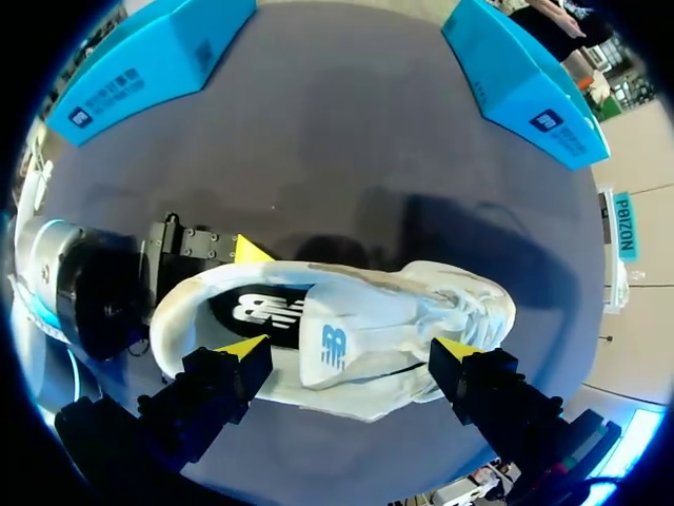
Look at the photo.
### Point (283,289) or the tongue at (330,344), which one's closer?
tongue at (330,344)

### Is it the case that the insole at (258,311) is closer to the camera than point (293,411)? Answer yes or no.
Yes

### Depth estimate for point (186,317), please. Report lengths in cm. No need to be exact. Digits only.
9

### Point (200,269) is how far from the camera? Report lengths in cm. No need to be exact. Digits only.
14

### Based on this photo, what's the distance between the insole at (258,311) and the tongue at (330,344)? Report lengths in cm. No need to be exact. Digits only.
7

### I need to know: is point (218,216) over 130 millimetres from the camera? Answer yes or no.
Yes

